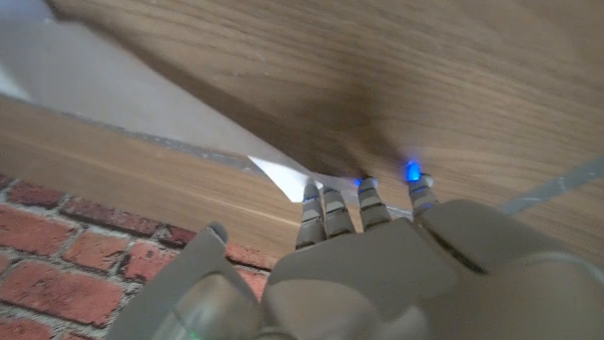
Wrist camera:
From the camera, how far is the surface at x=152, y=194? Use centimeters. Just the number. -> 31.1
The surface at x=107, y=200 is how far from the camera? Use centimeters. Just the number. -> 37.2
Tell me the distance from the viewpoint to the surface at x=216, y=6. Use centimeters. Just the number. -> 11.6
what is distance of the surface at x=475, y=89 to the camera
Use centimeters. Just the number. -> 11.7
